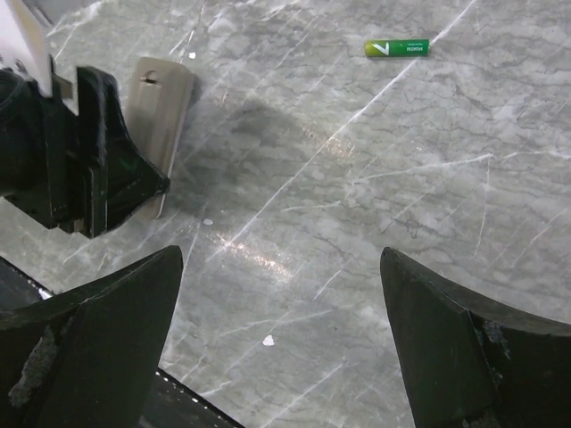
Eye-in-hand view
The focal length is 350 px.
How far does the camera sit from pixel <504, 211>?
A) 95.4 centimeters
B) 23.0 centimeters
C) 46.9 centimeters
D) 194.1 centimeters
B

If you measured straight from pixel <504, 211> to pixel <84, 209> with a ruler, what would you get?
A) 75.1 centimeters
B) 44.9 centimeters
C) 125.7 centimeters
D) 26.8 centimeters
D

What depth would a depth sensor at the camera report for pixel <381, 37>?
A) 25.5 centimeters
B) 16.6 centimeters
A

What distance is pixel <435, 173> from the camera at?
A) 24.3 centimeters
B) 46.8 centimeters
A

